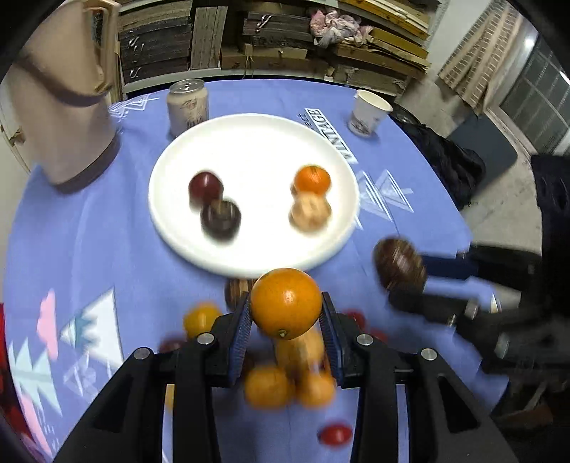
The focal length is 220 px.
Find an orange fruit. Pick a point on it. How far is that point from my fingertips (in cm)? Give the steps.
Where the fingertips would meet: at (285, 299), depth ≈ 13.1 cm
Orange fruit: at (286, 302), depth ≈ 9.2 cm
Ahead = object depth − fingertip depth = 9.2 − 13.1 = -3.9 cm
Right of the fingertips ≈ 0.0 cm
Down from the fingertips ≈ -0.9 cm
Distance = √(ahead² + right² + down²) = √((-3.9)² + 0.0² + (-0.9)²) = 4.0 cm
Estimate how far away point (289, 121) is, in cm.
30.2
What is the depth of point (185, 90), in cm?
22.4
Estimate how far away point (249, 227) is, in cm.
24.1
